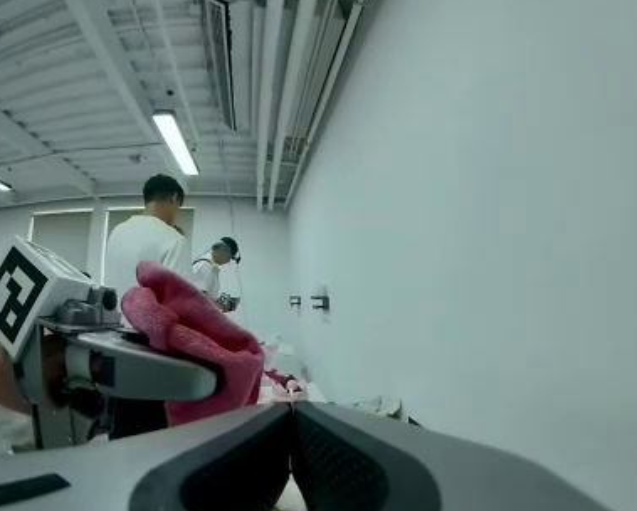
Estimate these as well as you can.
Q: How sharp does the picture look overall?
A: Somewhat soft and low in detail
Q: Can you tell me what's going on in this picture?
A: A gripper on the left holds a fuzzy pink cloth in front of a second gripper's dark jaws, while two people in white tops stand in the background.
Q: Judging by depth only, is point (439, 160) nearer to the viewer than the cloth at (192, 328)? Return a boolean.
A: false
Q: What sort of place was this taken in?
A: An indoor room with white walls
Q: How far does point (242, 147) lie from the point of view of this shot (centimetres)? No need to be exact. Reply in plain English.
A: Point (242, 147) sits about 307 cm away.
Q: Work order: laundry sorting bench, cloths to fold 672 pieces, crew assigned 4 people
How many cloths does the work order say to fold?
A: The work order says to fold 672 pieces.
